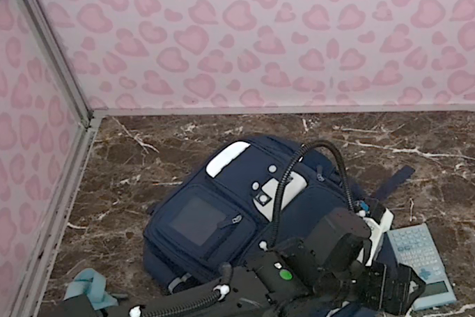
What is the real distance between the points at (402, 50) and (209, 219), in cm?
55.3
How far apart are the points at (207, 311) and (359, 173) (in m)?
0.641
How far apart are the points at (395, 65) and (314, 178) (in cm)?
33.9
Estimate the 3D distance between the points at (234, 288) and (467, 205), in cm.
64.5
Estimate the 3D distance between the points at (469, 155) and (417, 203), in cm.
18.2
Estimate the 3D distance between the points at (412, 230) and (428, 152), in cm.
22.6
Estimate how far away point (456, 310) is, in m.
0.919
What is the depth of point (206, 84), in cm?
121.2
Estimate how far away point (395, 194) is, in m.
1.078
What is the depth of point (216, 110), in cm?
126.0
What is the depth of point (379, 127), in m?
1.200
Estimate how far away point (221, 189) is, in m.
0.999
